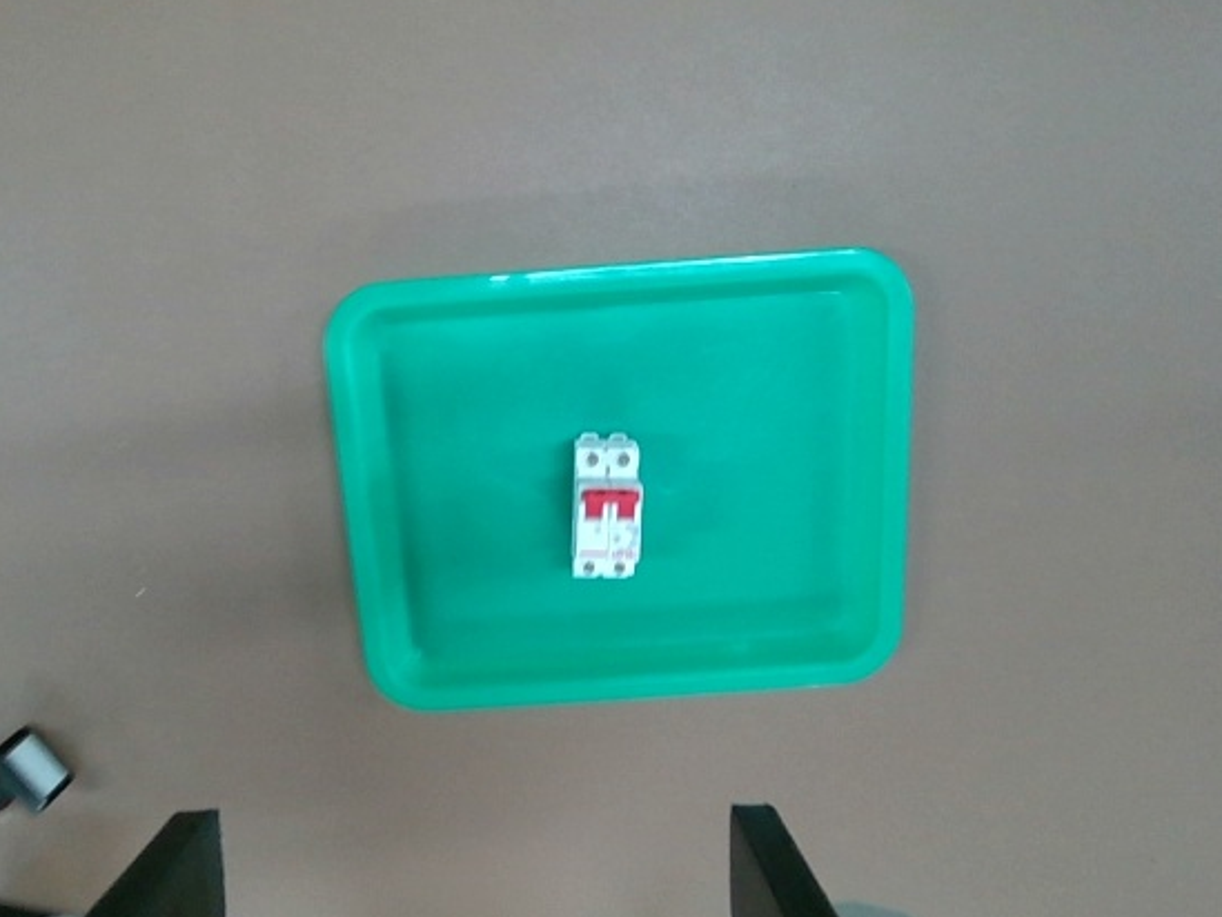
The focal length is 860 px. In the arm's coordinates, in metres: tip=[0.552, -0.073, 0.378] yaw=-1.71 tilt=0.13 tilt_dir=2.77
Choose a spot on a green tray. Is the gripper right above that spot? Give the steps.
Green tray: pixel (757, 372)
Going straight down, the gripper lands at: (527, 456)
Error right in the image: about 0.138 m
Error up in the image: about 0.051 m
Image right, in the arm's axes = (cos(yaw), sin(yaw)) = (cos(-1.71), sin(-1.71)) = (-0.139, -0.990)
Image up, in the arm's axes = (-sin(yaw), cos(yaw)) = (0.990, -0.139)
Move = error right * image right + error up * image up = 0.138 * (-0.139, -0.990) + 0.051 * (0.990, -0.139) = (0.031, -0.144) m
Goal = tip + move = (0.552, -0.073) + (0.031, -0.144) = (0.583, -0.217) m
Length of the move = sqrt(0.031^2 + (-0.144)^2) = 0.147 m
Lined up (within 0.02 m)? 0.147 >= 0.02, so no
